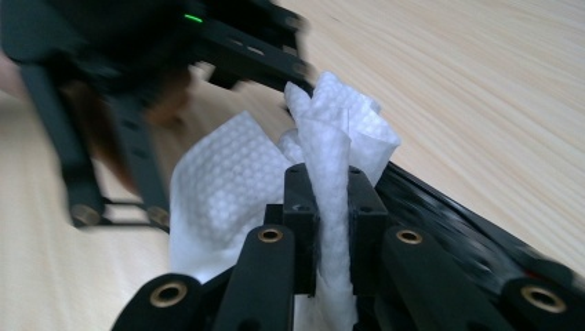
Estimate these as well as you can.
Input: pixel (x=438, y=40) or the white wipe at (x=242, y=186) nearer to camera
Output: The white wipe at (x=242, y=186)
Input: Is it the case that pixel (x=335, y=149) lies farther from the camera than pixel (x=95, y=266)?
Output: No
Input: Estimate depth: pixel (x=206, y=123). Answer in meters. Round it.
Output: ~0.20 meters
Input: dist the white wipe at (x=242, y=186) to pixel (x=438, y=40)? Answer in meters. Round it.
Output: ~0.25 meters
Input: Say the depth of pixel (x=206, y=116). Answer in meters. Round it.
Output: ~0.20 meters
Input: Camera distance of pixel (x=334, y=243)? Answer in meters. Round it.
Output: ~0.08 meters
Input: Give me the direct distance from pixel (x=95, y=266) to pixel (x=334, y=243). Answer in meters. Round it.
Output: ~0.13 meters
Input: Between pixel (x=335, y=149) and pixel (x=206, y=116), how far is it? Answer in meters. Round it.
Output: ~0.14 meters
